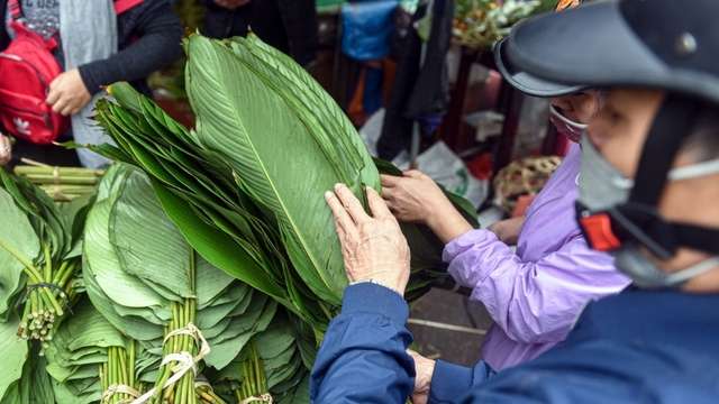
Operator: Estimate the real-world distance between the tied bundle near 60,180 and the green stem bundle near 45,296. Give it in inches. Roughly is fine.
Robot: ~15 inches
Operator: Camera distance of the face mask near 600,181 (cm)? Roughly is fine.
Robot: ~101 centimeters
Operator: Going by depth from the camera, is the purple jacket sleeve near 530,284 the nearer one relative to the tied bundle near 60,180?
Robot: Yes
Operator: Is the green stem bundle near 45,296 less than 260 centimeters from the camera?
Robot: Yes
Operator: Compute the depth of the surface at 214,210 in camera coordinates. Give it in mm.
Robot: ~1389 millimeters
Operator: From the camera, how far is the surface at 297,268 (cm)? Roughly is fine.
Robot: ~133 centimeters
